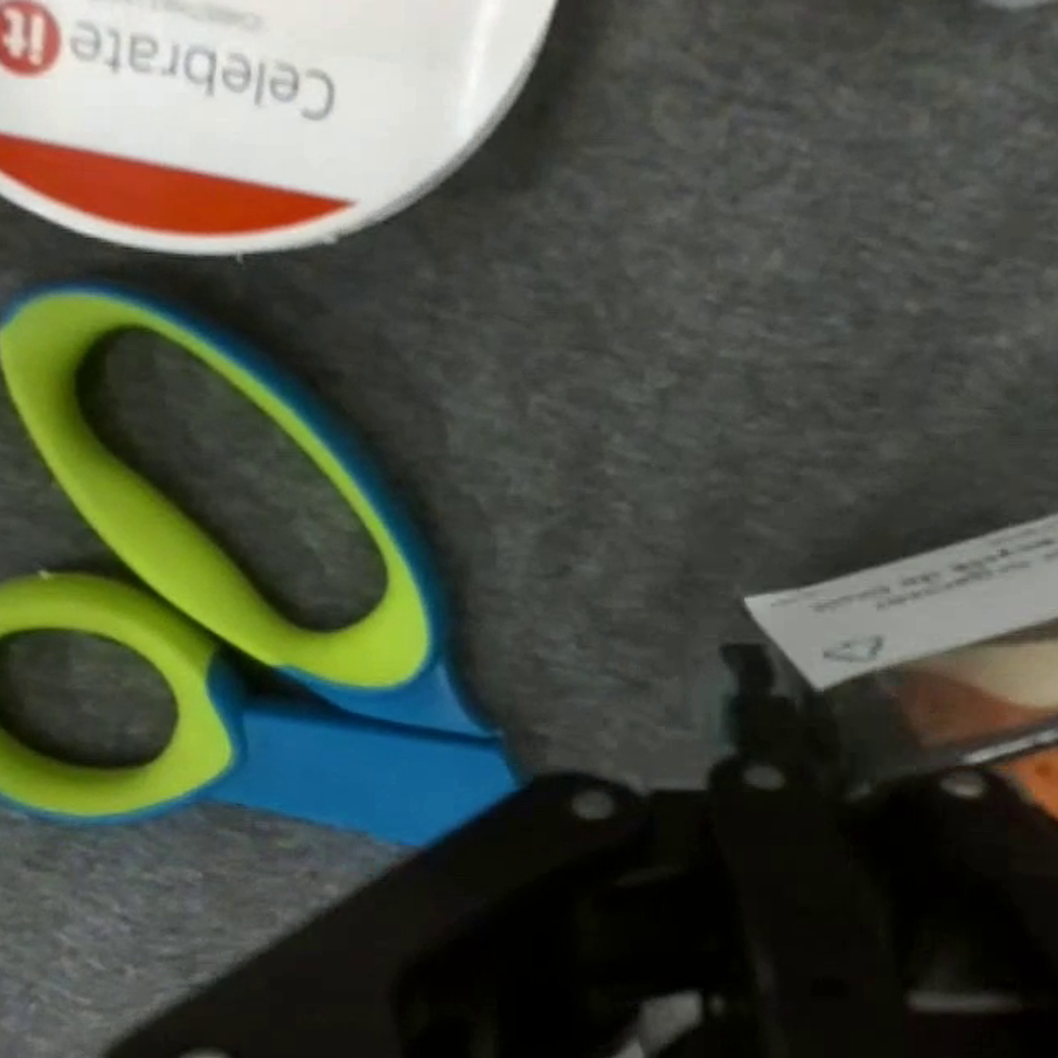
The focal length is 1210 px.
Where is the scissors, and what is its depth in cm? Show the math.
Location: (368, 756)
Edges: (215, 799), (246, 343)
Size in the image = √((246 − 215)² + (799 − 343)²) = 457 px
Physical size ≈ 7.5 cm
Depth = focal length × physical size ÷ size in the image = 1210 × 7.5 ÷ 457 = 19.9 cm
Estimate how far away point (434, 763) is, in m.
0.20
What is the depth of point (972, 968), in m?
0.11
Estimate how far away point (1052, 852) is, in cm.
11.0
